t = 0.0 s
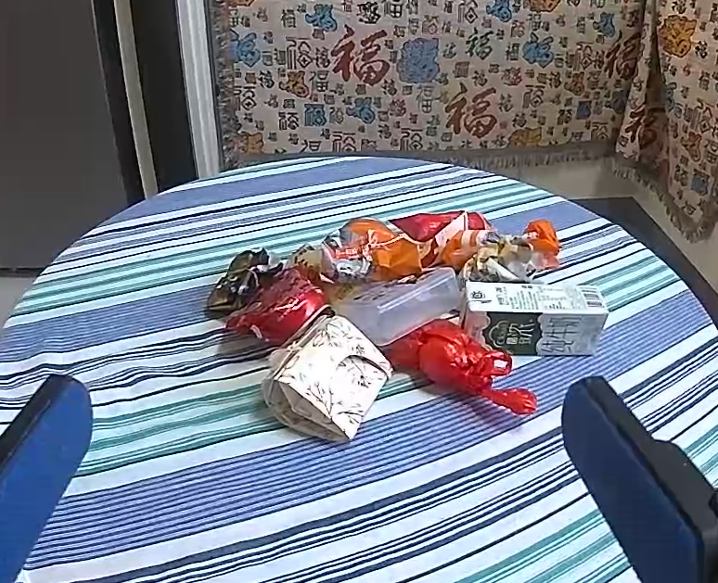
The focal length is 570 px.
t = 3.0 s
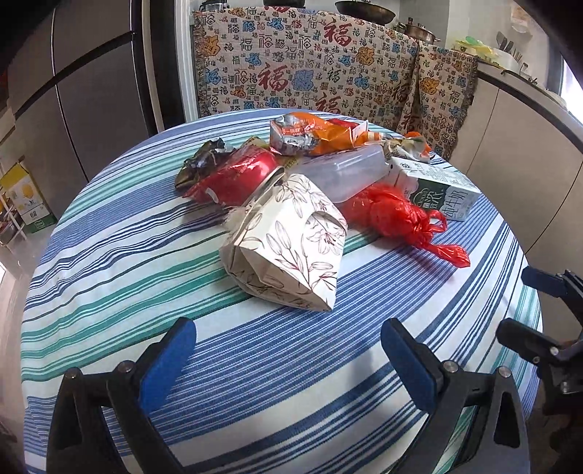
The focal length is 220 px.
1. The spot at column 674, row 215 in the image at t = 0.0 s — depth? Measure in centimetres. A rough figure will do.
about 116 centimetres
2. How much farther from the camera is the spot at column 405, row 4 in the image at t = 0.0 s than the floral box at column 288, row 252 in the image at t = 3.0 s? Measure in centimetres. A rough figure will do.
91 centimetres
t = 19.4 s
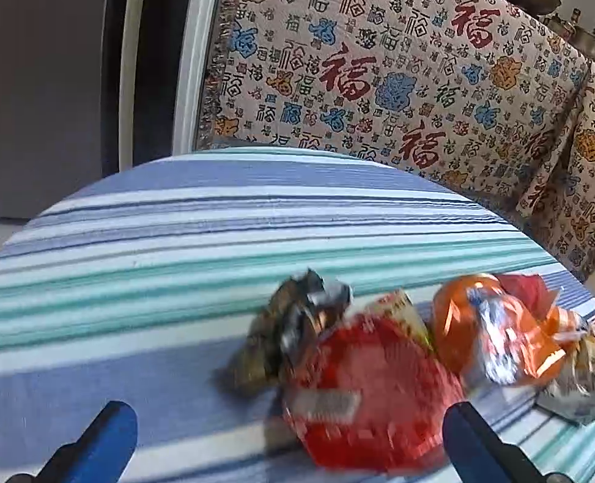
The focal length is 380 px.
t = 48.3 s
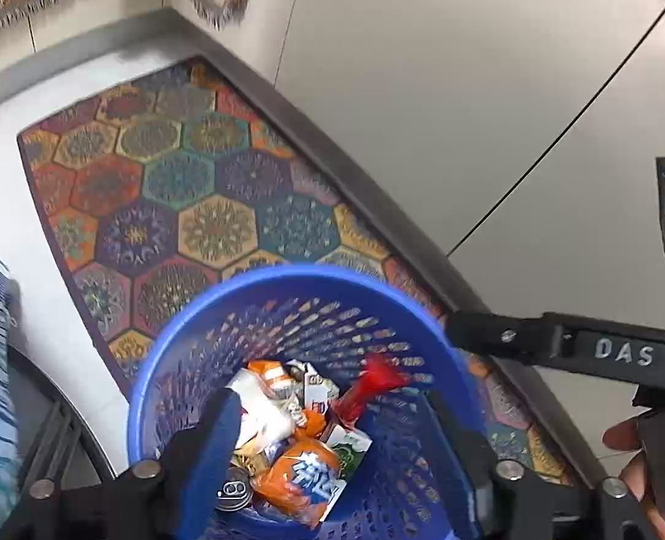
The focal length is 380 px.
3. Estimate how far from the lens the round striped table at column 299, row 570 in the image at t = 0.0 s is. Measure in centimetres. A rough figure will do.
about 32 centimetres
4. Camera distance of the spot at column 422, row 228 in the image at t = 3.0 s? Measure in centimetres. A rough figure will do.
about 16 centimetres
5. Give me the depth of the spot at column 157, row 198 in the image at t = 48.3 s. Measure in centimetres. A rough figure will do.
about 57 centimetres
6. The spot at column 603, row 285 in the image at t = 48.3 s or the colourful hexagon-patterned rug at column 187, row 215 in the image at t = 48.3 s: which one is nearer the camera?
the spot at column 603, row 285 in the image at t = 48.3 s
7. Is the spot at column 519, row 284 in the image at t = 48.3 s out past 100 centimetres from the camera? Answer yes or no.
no
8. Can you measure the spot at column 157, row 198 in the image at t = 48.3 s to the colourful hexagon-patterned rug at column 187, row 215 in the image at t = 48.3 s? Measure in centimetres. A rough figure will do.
about 6 centimetres
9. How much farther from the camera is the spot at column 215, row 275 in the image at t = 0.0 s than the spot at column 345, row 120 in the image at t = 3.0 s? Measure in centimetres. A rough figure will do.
15 centimetres
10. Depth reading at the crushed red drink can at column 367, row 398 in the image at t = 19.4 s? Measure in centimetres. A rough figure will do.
about 15 centimetres
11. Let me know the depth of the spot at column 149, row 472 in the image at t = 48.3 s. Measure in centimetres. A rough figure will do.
about 7 centimetres
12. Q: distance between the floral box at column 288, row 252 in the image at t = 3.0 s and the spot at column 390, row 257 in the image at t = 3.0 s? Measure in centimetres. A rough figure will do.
about 10 centimetres
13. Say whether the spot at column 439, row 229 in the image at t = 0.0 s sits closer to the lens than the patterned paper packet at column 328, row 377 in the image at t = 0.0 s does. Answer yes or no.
no
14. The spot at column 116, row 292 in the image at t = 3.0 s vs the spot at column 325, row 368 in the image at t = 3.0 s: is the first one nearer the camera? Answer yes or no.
no
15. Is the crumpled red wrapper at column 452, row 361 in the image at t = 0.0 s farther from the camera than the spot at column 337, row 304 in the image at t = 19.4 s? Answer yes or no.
yes
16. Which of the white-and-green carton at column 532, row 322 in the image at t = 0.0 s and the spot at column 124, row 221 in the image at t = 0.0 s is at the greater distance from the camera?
the spot at column 124, row 221 in the image at t = 0.0 s
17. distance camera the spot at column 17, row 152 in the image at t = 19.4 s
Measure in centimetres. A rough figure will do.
about 75 centimetres
